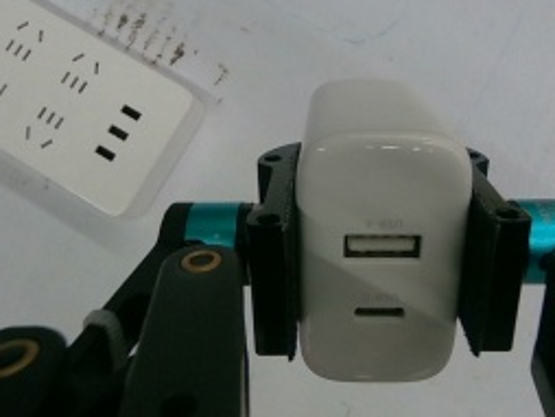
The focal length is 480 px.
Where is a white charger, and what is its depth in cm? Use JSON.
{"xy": [385, 173], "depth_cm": 8.3}
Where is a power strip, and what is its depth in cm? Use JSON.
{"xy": [40, 88], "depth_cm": 28.4}
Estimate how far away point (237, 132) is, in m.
0.307
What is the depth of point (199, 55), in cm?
31.5
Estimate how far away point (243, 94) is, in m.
0.311
